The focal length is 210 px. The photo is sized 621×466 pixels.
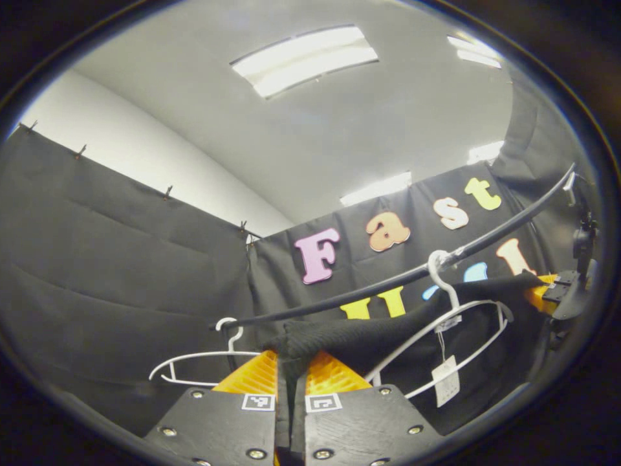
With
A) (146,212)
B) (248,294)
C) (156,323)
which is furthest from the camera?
(248,294)

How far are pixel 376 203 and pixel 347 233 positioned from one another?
0.286 m

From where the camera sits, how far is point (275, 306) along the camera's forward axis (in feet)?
3.629

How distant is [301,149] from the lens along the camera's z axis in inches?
79.97

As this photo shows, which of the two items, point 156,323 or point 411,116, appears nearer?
point 156,323

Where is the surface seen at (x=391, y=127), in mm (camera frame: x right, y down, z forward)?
(874, -1253, 1799)

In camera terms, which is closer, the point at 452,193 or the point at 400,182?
the point at 452,193

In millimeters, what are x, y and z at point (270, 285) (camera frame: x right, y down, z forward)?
(-241, 359, 1201)

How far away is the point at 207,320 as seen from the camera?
0.811 m

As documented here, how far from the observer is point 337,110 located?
5.415ft

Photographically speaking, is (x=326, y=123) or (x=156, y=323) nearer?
(x=156, y=323)

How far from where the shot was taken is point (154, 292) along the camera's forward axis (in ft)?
2.127

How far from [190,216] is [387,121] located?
80.53 inches

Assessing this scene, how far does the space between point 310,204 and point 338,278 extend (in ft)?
6.043

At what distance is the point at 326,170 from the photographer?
7.554 ft

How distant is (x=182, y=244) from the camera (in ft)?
3.070

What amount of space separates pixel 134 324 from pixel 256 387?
0.795 metres

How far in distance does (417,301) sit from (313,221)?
83.8cm

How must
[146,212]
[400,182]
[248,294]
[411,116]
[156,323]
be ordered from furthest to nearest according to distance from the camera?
[400,182] → [411,116] → [248,294] → [146,212] → [156,323]

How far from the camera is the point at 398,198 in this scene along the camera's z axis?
3.875 ft

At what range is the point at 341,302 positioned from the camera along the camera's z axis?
0.302 m

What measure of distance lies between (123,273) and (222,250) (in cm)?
66.8

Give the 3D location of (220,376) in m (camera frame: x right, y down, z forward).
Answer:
(-0.390, 0.745, 0.660)
